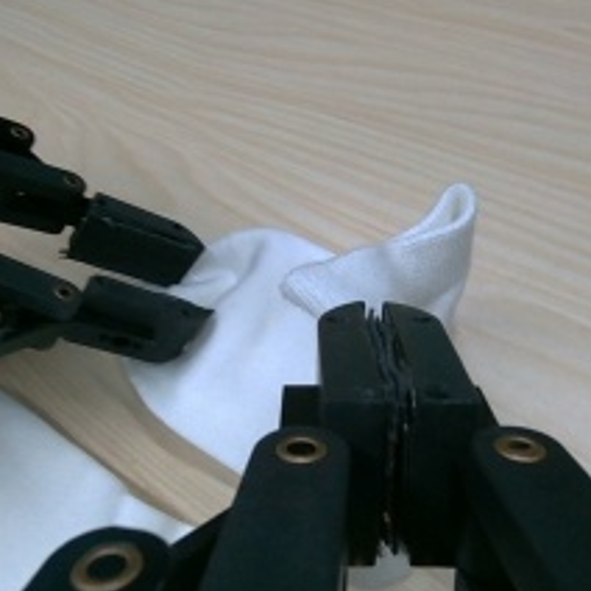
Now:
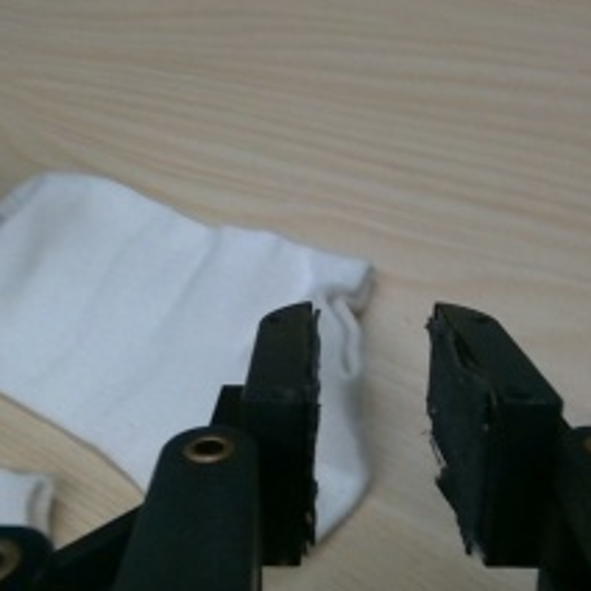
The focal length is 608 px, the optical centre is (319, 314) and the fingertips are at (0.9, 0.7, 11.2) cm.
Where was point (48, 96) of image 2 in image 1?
[228, 131]
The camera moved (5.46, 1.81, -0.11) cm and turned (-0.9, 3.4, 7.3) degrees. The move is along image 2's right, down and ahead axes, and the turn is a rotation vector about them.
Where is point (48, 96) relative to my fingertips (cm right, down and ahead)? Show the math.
Same point in image 1: (228, 131)
Lens distortion: small
Corrected for the turn = (228, 131) rotated by (0.9, -3.4, -7.3) degrees = (167, 134)
Parallax in x = 167 - 48 = 119 px
Pixels from centre = 167 - 319 = -152 px
Depth = (focal length × move right - pixels from centre × move ahead) / parallax = (608 × 5.46 - (-152) × (-0.11)) / 119 = (3319.68 - 16.72) / 119 = 3302.96 / 119 = 27.8 cm
Right of the camera = (x - centre x) × depth / focal length = (48 - 319) × 27.8 / 608 = -12.4 cm
Down from the camera = (y - centre y) × depth / focal length = (96 - 314) × 27.8 / 608 = -10.0 cm
From the fingertips = (right, down, depth) - fingertips = (-12.4, -10.0, 27.8) - (0.9, 0.7, 11.2) = (-13.3, -10.7, 16.6) cm
Between the fingers? no
